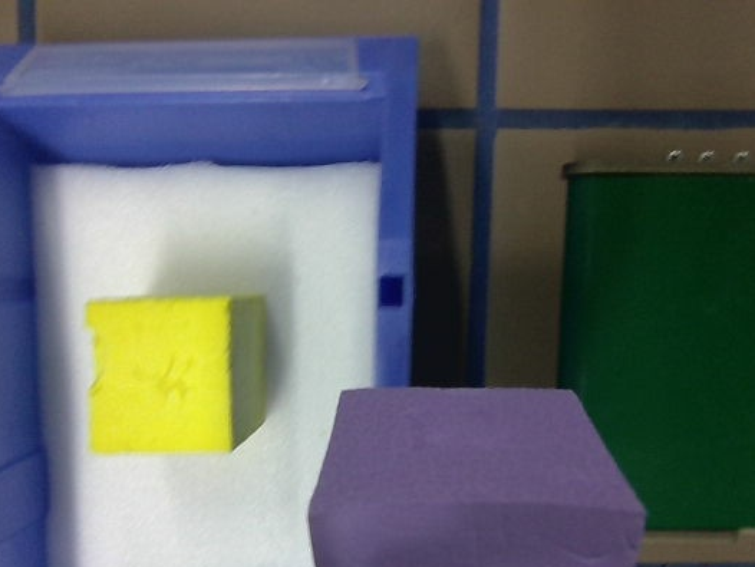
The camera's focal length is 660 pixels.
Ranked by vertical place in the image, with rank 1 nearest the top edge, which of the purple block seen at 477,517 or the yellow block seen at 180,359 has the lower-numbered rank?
the yellow block
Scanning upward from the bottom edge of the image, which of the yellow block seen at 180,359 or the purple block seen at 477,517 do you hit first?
the purple block
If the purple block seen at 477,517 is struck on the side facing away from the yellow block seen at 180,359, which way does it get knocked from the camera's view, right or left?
left
